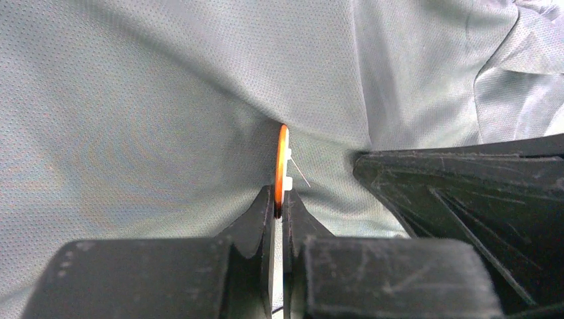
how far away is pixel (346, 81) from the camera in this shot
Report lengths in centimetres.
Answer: 15 centimetres
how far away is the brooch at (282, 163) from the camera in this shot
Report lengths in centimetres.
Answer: 12 centimetres
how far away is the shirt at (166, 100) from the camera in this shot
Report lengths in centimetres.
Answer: 12 centimetres
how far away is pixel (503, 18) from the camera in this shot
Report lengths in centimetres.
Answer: 19 centimetres
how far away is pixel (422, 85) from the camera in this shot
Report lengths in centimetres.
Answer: 17 centimetres
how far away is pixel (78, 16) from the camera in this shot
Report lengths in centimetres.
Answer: 10 centimetres
